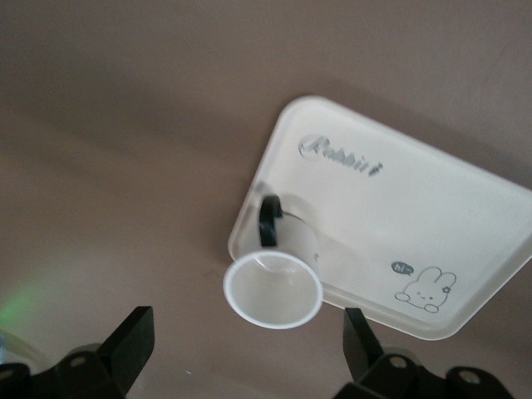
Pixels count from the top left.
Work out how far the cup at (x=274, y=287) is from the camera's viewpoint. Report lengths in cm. 37.6 cm.
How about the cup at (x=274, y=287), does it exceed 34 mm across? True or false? True.
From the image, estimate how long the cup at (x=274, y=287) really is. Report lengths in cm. 11.9 cm.
